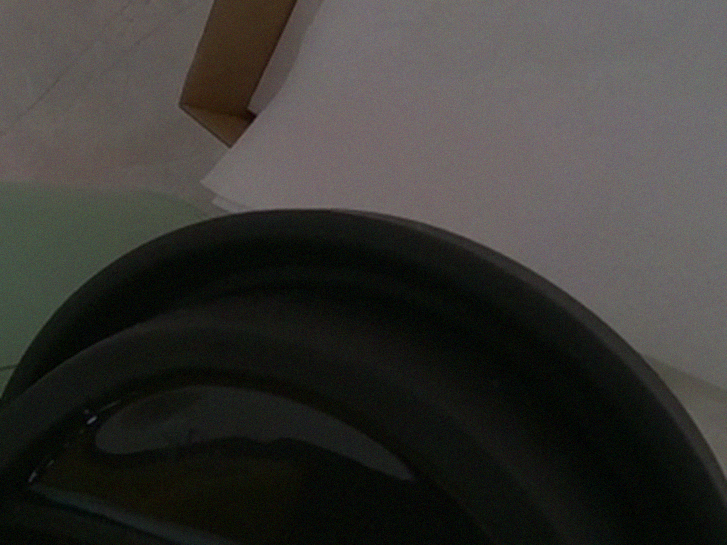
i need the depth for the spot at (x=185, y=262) around 8.3 centimetres
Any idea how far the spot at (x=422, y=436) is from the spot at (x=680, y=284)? around 8.0 centimetres
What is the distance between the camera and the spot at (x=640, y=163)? around 13.0 centimetres
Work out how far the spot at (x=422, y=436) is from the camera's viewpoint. around 6.3 centimetres
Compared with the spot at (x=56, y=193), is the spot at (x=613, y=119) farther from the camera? no
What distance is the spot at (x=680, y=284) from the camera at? around 12.8 centimetres
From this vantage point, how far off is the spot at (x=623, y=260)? around 13.1 centimetres
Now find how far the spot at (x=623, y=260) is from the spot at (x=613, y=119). around 2.3 centimetres
